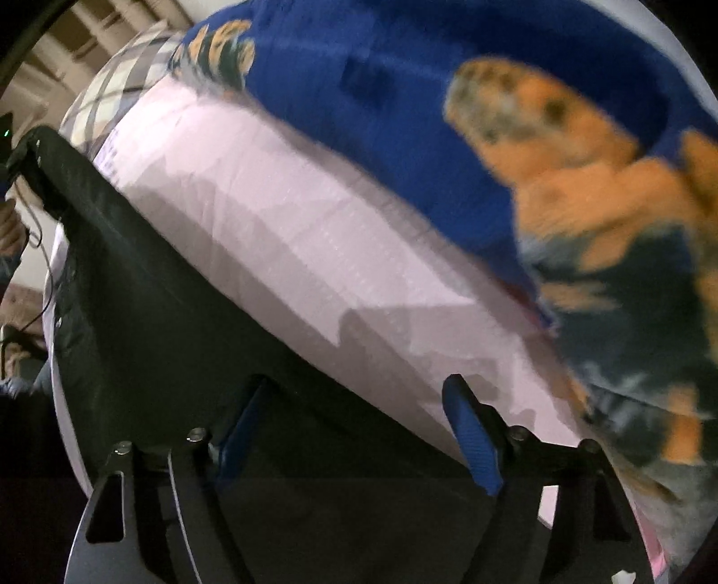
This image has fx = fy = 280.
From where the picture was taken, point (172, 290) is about 0.169 m away.
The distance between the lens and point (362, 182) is 0.152 m.
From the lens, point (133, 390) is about 0.153 m away.
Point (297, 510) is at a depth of 0.121 m.
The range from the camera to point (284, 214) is 0.162 m.
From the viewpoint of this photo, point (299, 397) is 0.136 m away.
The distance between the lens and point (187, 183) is 0.198 m.
